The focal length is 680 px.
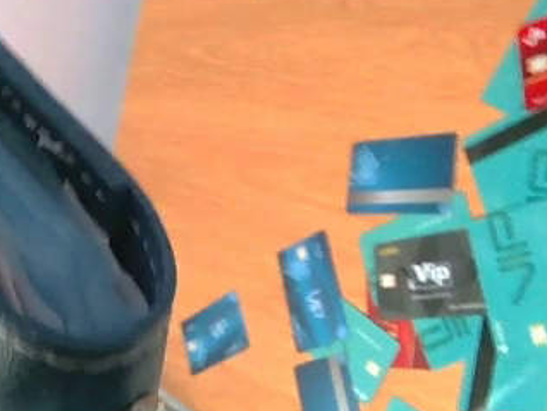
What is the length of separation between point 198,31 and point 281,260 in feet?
0.861

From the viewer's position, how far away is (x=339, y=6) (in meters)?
0.553

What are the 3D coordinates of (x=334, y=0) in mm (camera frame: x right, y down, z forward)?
(46, -161, 558)

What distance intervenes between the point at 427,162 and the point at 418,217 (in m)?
0.037

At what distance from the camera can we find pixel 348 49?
54.1 centimetres

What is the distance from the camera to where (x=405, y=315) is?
0.475m

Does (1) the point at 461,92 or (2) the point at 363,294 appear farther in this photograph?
(2) the point at 363,294

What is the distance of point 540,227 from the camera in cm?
41.8

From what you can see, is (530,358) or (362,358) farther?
(362,358)

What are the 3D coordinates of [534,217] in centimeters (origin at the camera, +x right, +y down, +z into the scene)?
(14.9, 0.8, 42.2)

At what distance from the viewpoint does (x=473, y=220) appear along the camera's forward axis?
0.447 meters

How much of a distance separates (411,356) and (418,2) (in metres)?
0.245

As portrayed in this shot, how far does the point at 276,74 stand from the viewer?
0.597 metres

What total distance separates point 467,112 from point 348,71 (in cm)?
11.0

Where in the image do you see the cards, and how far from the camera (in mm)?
[477, 269], 441 mm

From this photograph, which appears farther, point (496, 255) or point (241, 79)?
point (241, 79)

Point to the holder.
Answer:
[21,303]

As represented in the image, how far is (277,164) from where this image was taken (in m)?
0.582

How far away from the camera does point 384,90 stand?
0.512 meters
